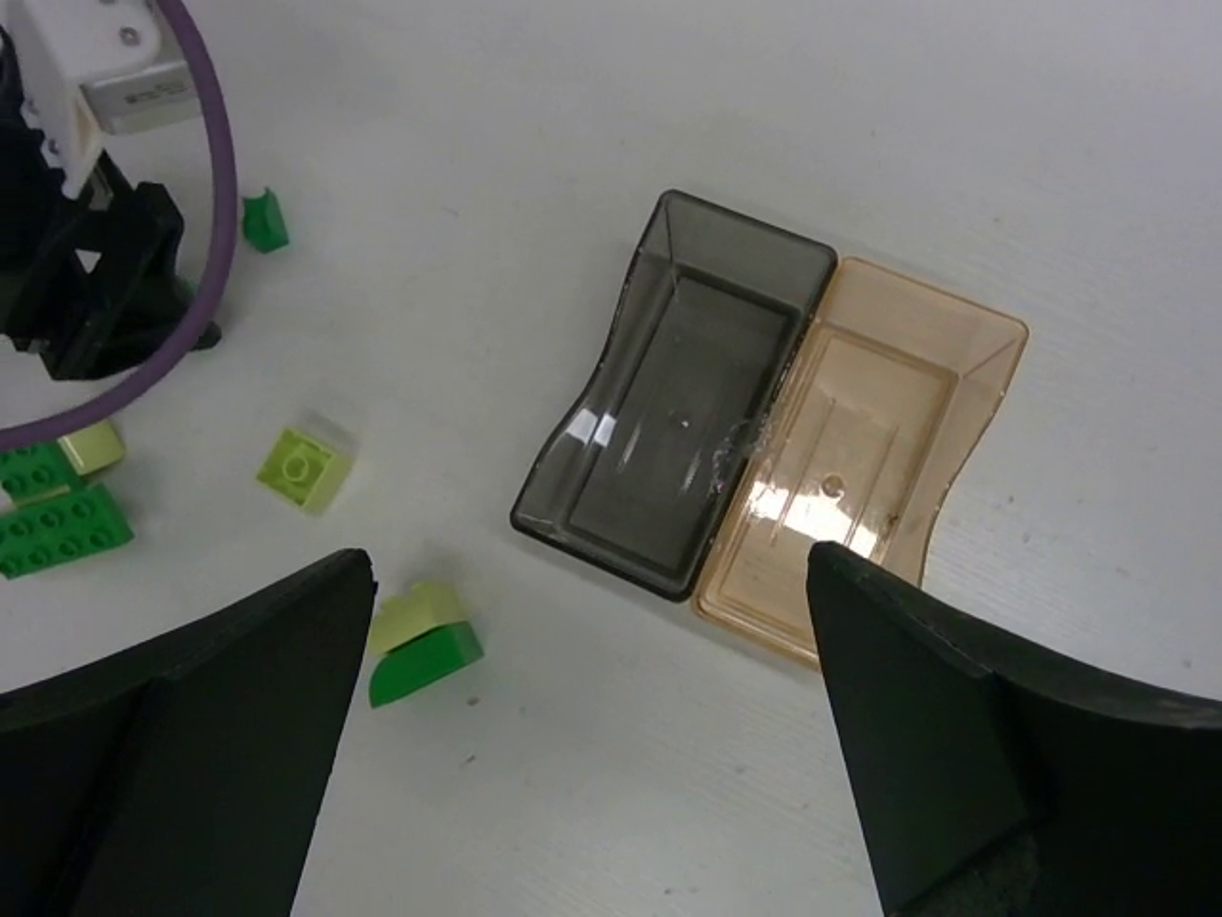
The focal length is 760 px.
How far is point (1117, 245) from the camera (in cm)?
36.3
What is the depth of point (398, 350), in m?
0.394
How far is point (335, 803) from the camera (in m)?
0.361
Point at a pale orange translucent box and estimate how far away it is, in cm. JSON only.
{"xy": [892, 390], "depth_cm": 36.4}
